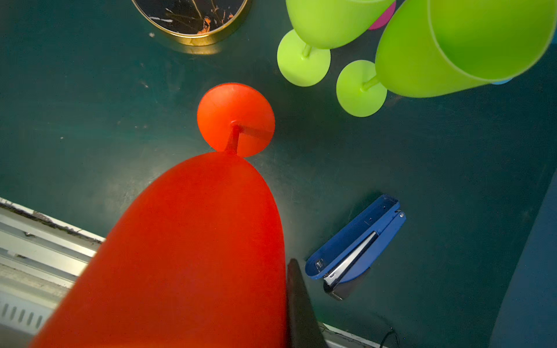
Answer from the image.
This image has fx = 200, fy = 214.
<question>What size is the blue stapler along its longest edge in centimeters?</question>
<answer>roughly 14.2 cm</answer>
